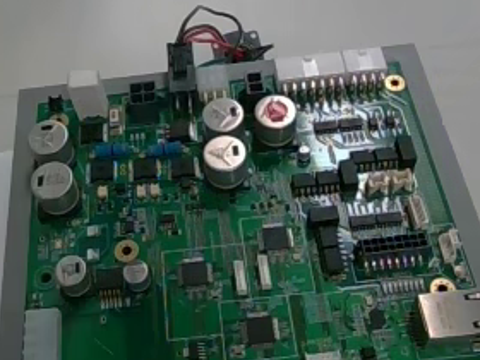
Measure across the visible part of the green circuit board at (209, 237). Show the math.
Real size: about 17.1 cm
Edge pixels: (28, 256), (449, 213)
Size in pixels = sqrt((449 - 28)^2 + (256 - 213)^2) = 423 px
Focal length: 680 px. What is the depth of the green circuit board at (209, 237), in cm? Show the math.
Distance from the camera = focal length * real size / size in pixels = 680 * 17.1 / 423 = 27.5 cm
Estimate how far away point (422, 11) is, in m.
0.527
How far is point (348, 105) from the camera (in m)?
0.303
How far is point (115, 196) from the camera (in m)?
0.289
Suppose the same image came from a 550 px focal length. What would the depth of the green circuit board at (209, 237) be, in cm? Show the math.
Distance from the camera = focal length * real size / size in pixels = 550 * 17.1 / 423 = 22.2 cm
